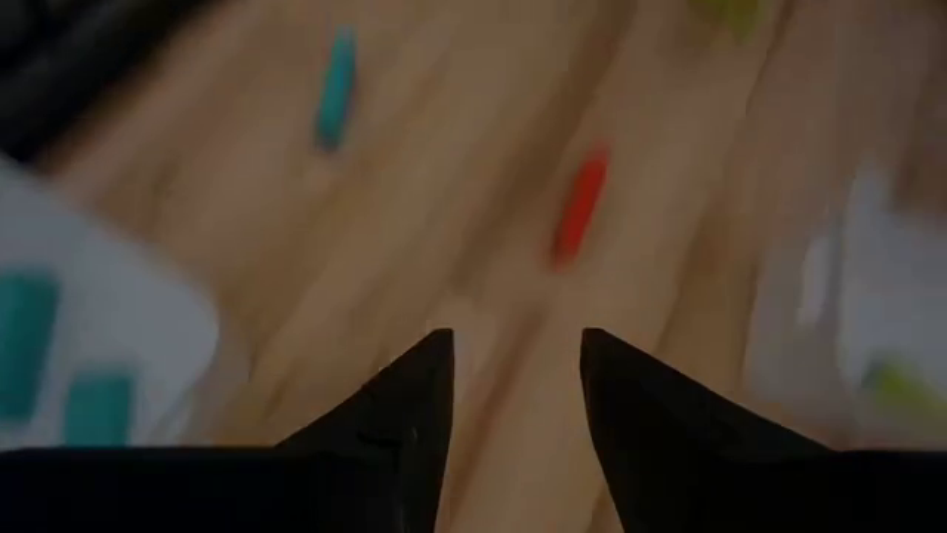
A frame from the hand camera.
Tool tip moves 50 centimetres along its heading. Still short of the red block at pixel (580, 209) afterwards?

No

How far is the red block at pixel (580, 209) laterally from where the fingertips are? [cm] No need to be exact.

6 centimetres right

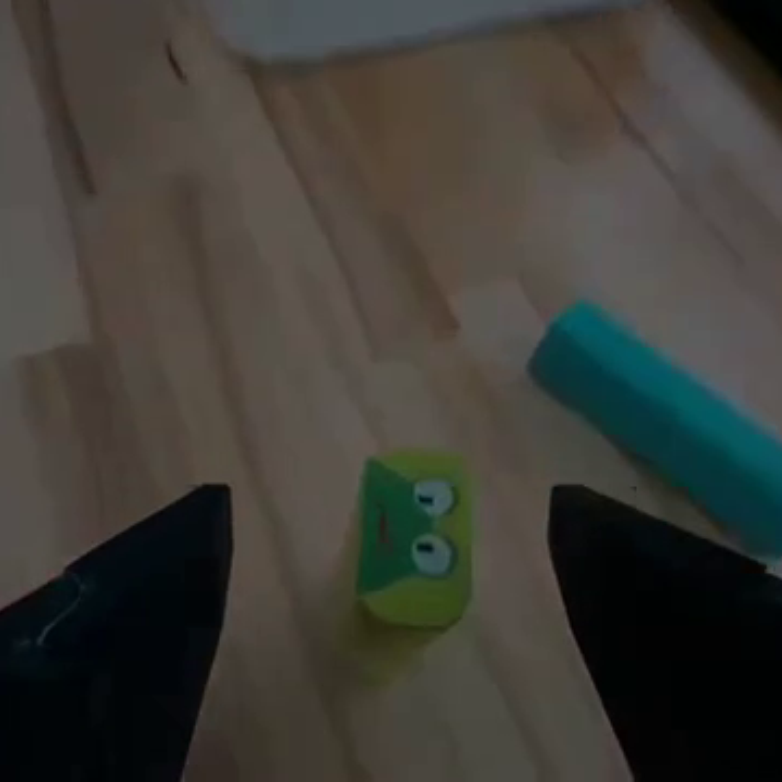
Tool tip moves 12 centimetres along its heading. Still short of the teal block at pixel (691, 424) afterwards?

No

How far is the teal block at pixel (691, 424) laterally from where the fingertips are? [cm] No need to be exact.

7 centimetres right

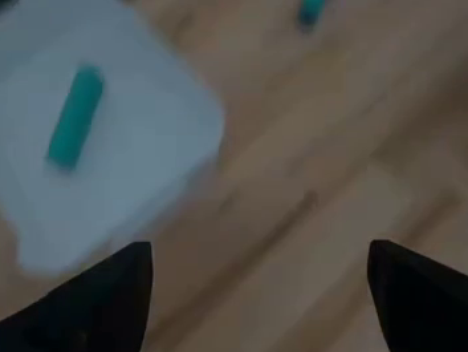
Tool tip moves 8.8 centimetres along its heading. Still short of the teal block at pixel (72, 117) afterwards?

Yes

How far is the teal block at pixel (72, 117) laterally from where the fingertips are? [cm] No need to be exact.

10 centimetres left

